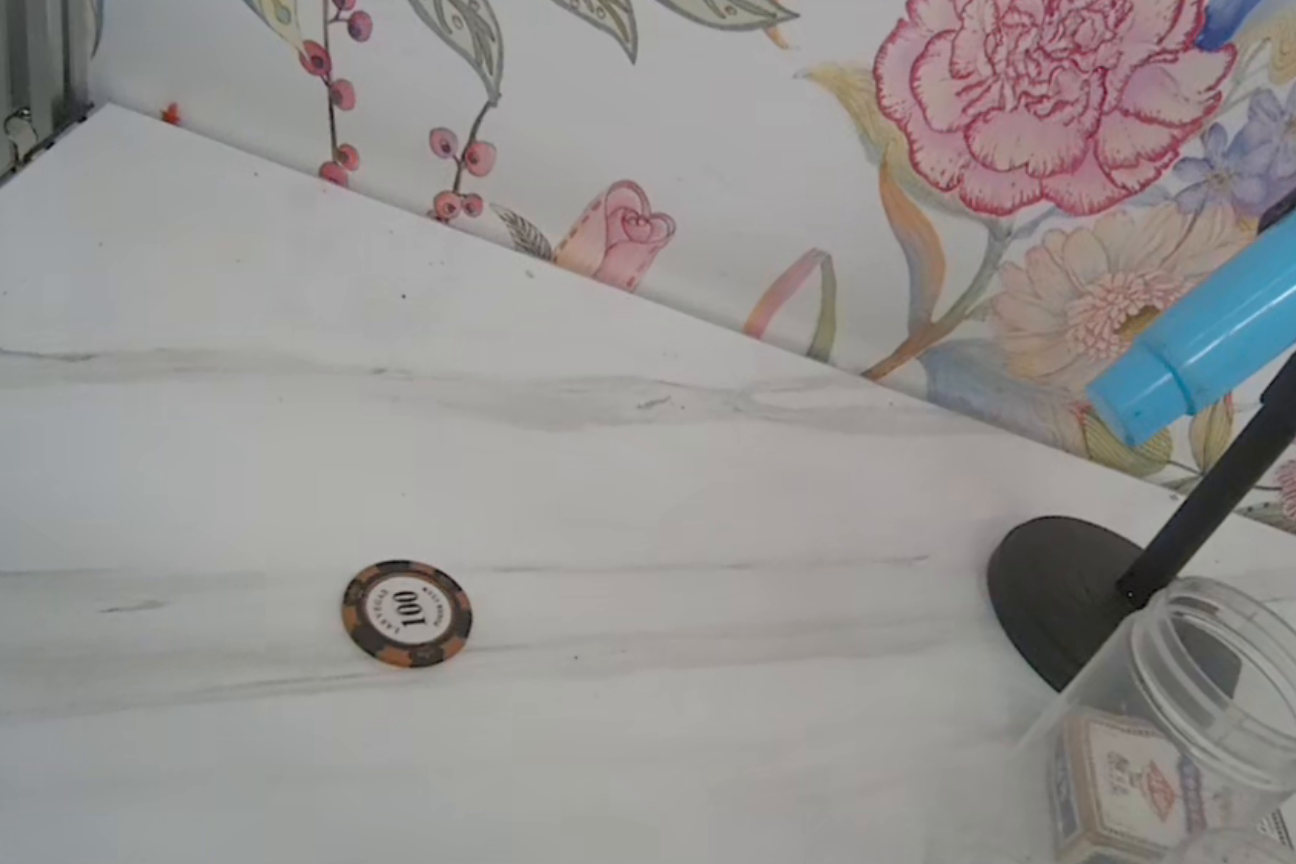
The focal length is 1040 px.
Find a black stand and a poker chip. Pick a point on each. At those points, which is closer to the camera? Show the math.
Black stand: at (1071, 577), depth ≈ 44.3 cm
Poker chip: at (406, 610), depth ≈ 32.7 cm
Depths: 32.7 < 44.3
Closer to the camera: poker chip
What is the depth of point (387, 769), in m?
0.288
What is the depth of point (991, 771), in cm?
37.1
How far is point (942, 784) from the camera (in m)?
0.358
